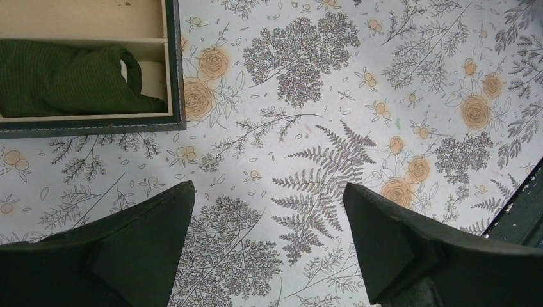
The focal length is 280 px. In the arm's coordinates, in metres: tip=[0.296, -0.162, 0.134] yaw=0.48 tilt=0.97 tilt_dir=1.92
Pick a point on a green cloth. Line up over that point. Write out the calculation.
Green cloth: at (61, 80)
Going straight down, the gripper lands at: (245, 185)
Gap right in the picture ≈ -0.135 m
Gap up in the picture ≈ 0.074 m
Picture right, in the arm's axes = (cos(yaw), sin(yaw)) = (cos(0.48), sin(0.48)) = (0.887, 0.462)
Picture up, in the arm's axes = (-sin(yaw), cos(yaw)) = (-0.462, 0.887)
Move = gap right × picture right + gap up × picture up = -0.135 × (0.887, 0.462) + 0.074 × (-0.462, 0.887) = (-0.154, 0.003) m
Target = tip + move = (0.296, -0.162) + (-0.154, 0.003) = (0.142, -0.159) m
Distance to move = √((-0.154)² + 0.003²) = 0.154 m
Lined up already (within 0.02 m)? 0.154 ≥ 0.02, so no
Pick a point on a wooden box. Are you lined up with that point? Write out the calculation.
Wooden box: at (134, 23)
Going straight down, the gripper lands at: (245, 185)
Gap right in the picture ≈ -0.105 m
Gap up in the picture ≈ 0.147 m
Picture right, in the arm's axes = (cos(yaw), sin(yaw)) = (cos(0.48), sin(0.48)) = (0.887, 0.462)
Picture up, in the arm's axes = (-sin(yaw), cos(yaw)) = (-0.462, 0.887)
Move = gap right × picture right + gap up × picture up = -0.105 × (0.887, 0.462) + 0.147 × (-0.462, 0.887) = (-0.161, 0.082) m
Target = tip + move = (0.296, -0.162) + (-0.161, 0.082) = (0.135, -0.080) m
Distance to move = √((-0.161)² + 0.082²) = 0.181 m
Lined up (within 0.02 m)? 0.181 ≥ 0.02, so no
